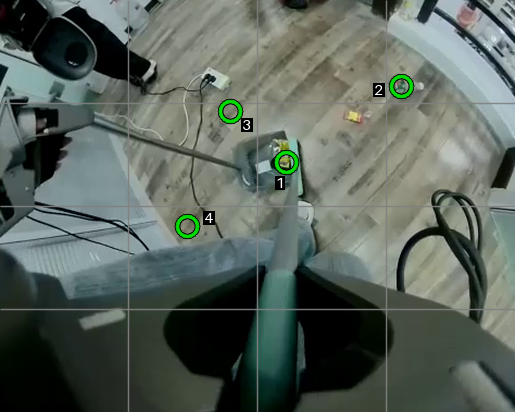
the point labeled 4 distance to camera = 926 mm
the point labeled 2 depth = 421 mm
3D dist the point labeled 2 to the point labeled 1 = 618 mm
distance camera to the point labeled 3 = 766 mm
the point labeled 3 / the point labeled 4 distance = 669 mm
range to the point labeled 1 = 659 mm
